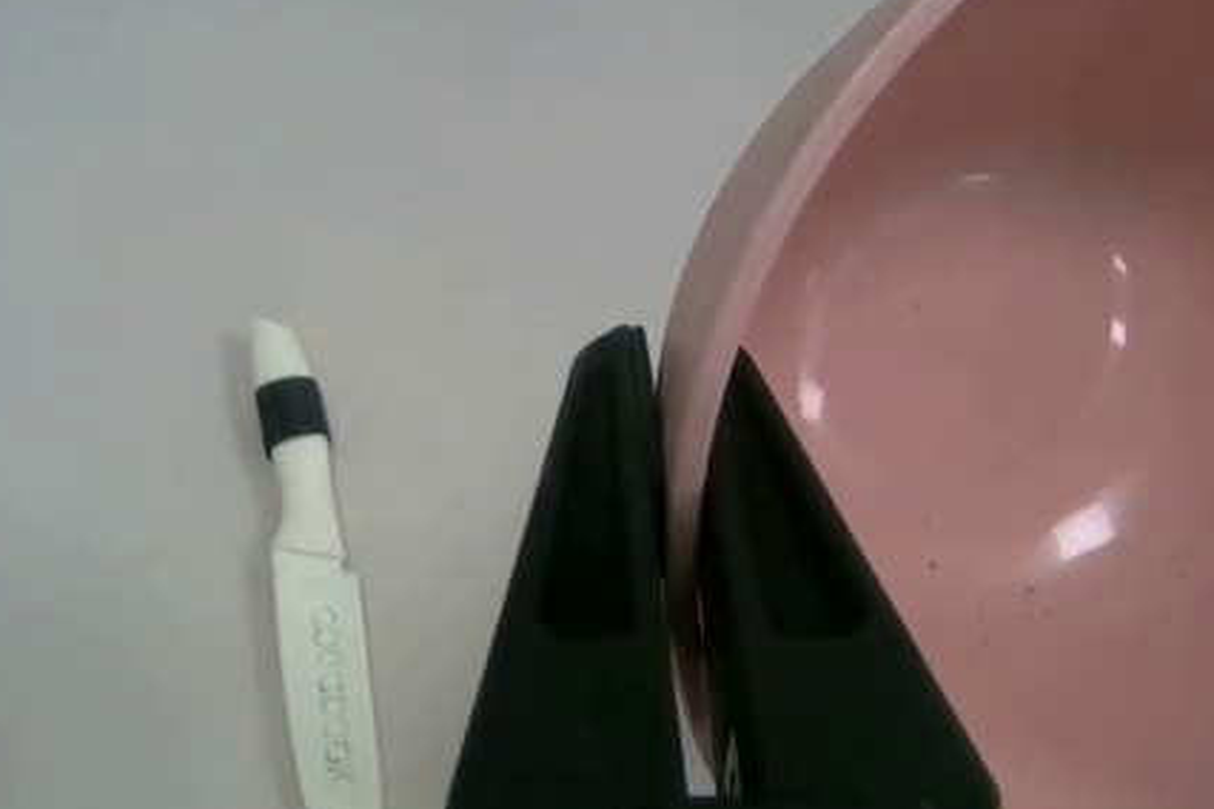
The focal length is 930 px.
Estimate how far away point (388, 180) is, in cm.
44.0
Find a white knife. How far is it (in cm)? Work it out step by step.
Pixel: (309, 619)
Edges: (275, 603), (360, 593)
Span in pixels = √((360 - 275)² + (603 - 593)²) = 86 px
Real span ≈ 2.6 cm
Distance = focal length × real span / span in pixels = 930 × 2.6 / 86 = 28.1 cm
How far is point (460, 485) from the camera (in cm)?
34.7
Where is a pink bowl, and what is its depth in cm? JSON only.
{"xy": [1115, 383], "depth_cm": 15.7}
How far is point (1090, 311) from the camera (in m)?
0.155
